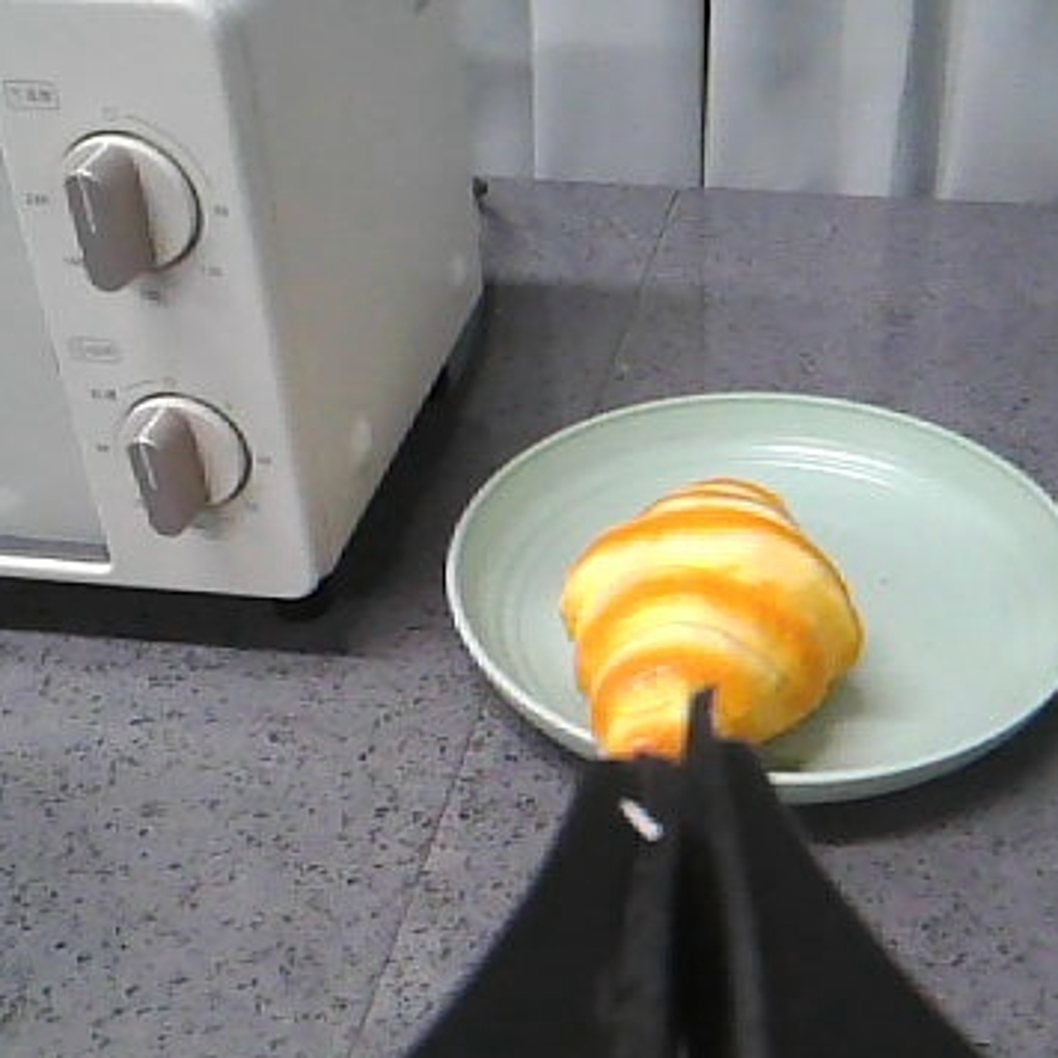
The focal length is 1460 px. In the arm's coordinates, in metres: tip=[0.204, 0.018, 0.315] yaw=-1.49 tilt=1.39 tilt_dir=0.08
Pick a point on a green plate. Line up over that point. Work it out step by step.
Green plate: pixel (964, 566)
Going straight down, the gripper lands: below the image
Offset right in the image: about 0.091 m
Offset up in the image: about 0.307 m
Image right, in the arm's axes = (cos(yaw), sin(yaw)) = (cos(-1.49), sin(-1.49)) = (0.081, -0.997)
Image up, in the arm's axes = (-sin(yaw), cos(yaw)) = (0.997, 0.081)
Move = offset right * image right + offset up * image up = 0.091 * (0.081, -0.997) + 0.307 * (0.997, 0.081) = (0.313, -0.066) m
New position = tip + move = (0.204, 0.018) + (0.313, -0.066) = (0.517, -0.048) m
Distance to move = sqrt(0.313^2 + (-0.066)^2) = 0.320 m
Lined up to begin with (within 0.02 m)? 0.320 >= 0.02, so no
